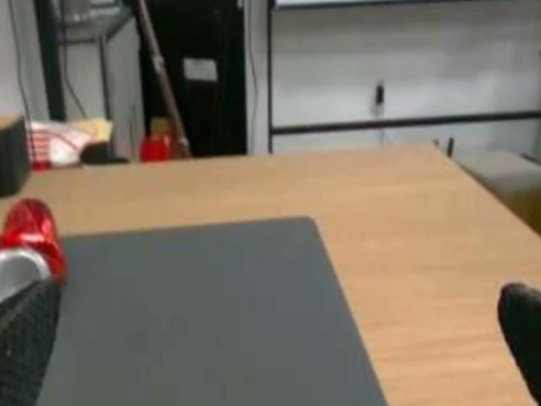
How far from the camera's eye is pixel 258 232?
607 mm

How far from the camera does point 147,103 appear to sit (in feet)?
9.41

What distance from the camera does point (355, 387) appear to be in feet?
1.24

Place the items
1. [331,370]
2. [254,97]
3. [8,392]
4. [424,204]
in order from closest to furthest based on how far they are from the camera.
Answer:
[8,392], [331,370], [424,204], [254,97]

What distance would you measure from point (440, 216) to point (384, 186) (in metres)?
0.10

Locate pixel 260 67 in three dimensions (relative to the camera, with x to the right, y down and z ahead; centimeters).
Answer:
(-5.9, -51.6, 281.6)

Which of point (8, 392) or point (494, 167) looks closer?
point (8, 392)

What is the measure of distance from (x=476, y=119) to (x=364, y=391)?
2.95 metres

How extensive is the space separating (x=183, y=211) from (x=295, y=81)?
2.38m

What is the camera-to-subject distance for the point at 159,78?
2.79 meters

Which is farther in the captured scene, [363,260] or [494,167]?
[494,167]

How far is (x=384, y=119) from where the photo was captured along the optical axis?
309.8cm

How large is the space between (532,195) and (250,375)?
1645 millimetres

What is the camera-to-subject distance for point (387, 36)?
3.00 metres

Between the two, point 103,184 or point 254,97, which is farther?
point 254,97

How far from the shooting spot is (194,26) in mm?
2757

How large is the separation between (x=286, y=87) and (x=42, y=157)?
1932 mm

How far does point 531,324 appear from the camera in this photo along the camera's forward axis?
111 mm

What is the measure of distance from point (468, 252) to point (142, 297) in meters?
0.32

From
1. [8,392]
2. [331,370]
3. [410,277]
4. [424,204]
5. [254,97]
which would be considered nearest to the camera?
[8,392]

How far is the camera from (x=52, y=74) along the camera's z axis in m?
1.41

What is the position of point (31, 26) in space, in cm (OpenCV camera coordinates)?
(-61.9, -34.0, 137.0)

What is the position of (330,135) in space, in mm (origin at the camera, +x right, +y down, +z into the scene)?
(326, -271, 3024)
